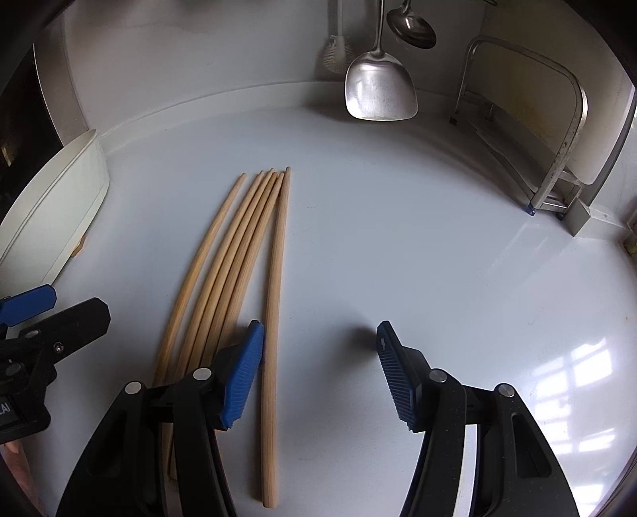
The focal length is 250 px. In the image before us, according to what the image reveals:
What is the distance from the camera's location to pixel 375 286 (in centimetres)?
14.1

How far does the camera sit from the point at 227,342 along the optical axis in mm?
119

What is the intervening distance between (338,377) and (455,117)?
391 mm

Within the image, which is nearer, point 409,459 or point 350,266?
point 409,459

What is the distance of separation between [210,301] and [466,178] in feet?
0.834

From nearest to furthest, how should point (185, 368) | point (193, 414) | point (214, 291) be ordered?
point (193, 414), point (185, 368), point (214, 291)

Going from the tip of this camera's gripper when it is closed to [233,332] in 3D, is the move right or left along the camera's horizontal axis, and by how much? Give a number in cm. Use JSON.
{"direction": "left", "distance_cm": 4.8}

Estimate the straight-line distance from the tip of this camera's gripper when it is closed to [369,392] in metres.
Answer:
0.040

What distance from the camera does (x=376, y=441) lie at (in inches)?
3.68

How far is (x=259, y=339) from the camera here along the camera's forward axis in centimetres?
11.2

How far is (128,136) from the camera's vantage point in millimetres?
292

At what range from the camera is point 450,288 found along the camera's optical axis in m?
0.139

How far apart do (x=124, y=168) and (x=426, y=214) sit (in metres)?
0.381

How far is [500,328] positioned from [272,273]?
0.149 meters

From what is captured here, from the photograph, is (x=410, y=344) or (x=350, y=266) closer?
(x=410, y=344)

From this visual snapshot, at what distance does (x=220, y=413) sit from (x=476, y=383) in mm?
127

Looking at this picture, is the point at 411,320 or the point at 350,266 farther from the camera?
the point at 350,266

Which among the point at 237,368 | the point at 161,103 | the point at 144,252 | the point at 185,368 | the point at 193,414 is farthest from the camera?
the point at 161,103

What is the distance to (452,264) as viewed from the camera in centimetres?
14.9

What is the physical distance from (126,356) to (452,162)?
34.0cm

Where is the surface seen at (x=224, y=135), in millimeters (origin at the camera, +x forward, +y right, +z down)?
(260, -120, -172)

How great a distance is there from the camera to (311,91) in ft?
0.949

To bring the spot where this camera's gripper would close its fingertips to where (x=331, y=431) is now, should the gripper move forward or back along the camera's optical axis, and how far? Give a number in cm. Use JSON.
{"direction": "back", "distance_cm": 3.2}

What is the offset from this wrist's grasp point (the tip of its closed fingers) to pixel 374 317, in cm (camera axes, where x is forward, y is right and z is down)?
(0.1, 2.9, -1.1)

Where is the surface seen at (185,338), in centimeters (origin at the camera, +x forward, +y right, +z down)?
(11.8, -7.5, 3.8)

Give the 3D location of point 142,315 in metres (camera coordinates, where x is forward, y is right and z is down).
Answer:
(0.128, -0.117, 0.030)

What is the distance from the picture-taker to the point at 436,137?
0.845 feet
